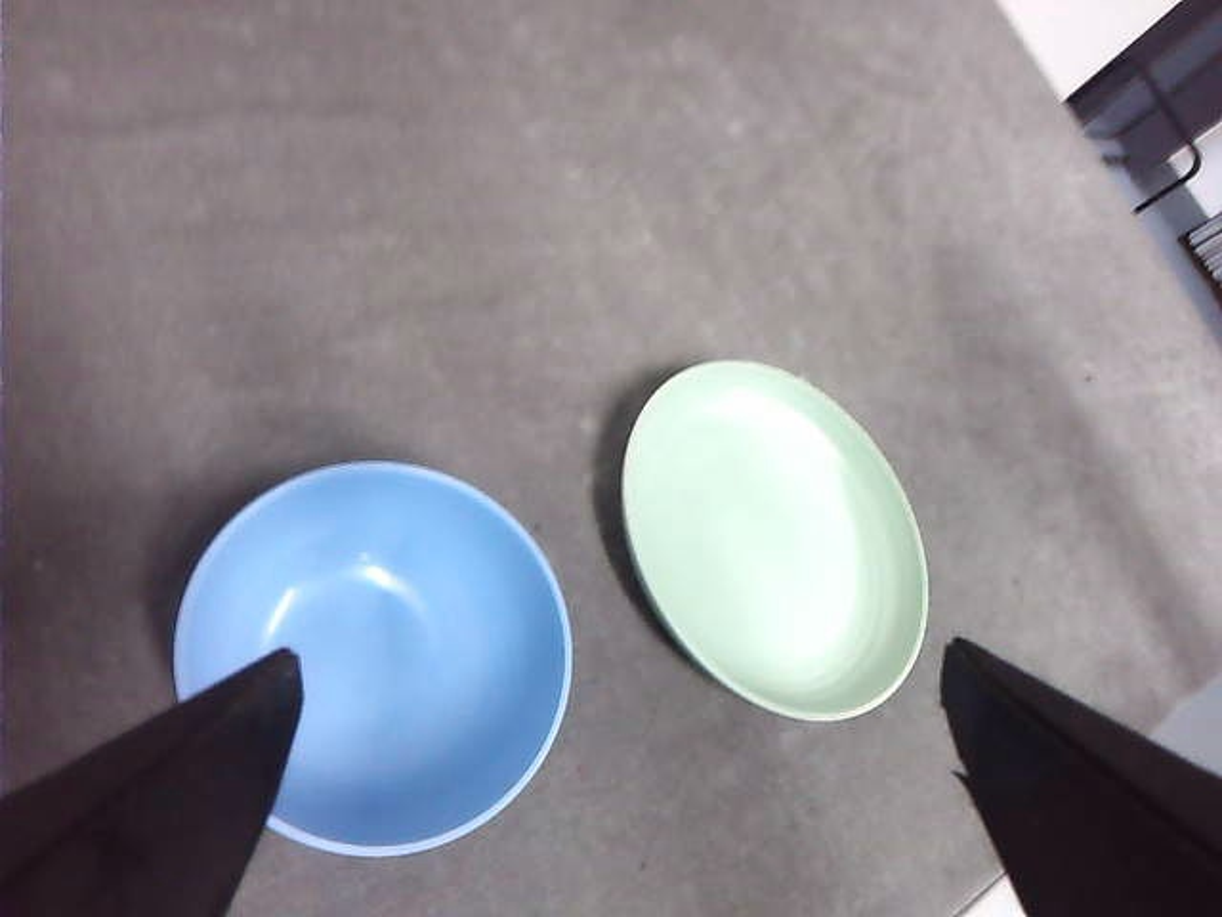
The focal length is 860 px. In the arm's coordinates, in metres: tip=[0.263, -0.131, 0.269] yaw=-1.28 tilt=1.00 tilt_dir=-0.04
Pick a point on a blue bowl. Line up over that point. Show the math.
Blue bowl: pixel (392, 640)
Spot straight below the gripper: (313, 879)
Gap right in the picture ~ 0.013 m
Gap up in the picture ~ 0.089 m
Picture right, in the arm's axes = (cos(yaw), sin(yaw)) = (cos(-1.28), sin(-1.28)) = (0.287, -0.958)
Picture up, in the arm's axes = (-sin(yaw), cos(yaw)) = (0.958, 0.287)
Move = gap right * picture right + gap up * picture up = 0.013 * (0.287, -0.958) + 0.089 * (0.958, 0.287) = (0.089, 0.013) m
Goal = tip + move = (0.263, -0.131) + (0.089, 0.013) = (0.352, -0.118) m
Distance to move = sqrt(0.089**2 + 0.013**2) = 0.090 m
Lined up already (within 0.02 m)? 0.090 >= 0.02, so no
